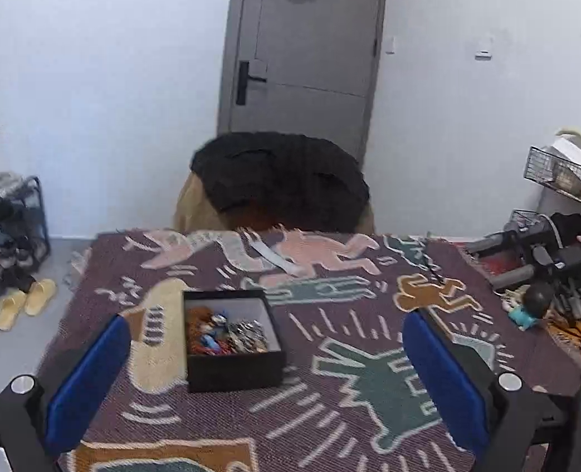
How far into the scene is the small black box @ [233, 340], counting from the camera in millimetres? Roughly is fine. 386 mm
Could you figure out which of point [172, 97] and the tabletop @ [323, 462] is farther away? Point [172, 97]
Looking at this photo, would you say point [240, 54] is nearer to the camera than point [196, 341]? No
Farther one, point [121, 189] or point [410, 432]? Point [121, 189]
What's the depth to point [390, 211] in millimetres? Roughly is fine. 1795 mm
How far away does point [68, 380] sit from the point where this was shot in millimetres? Roughly is fine. 70 mm
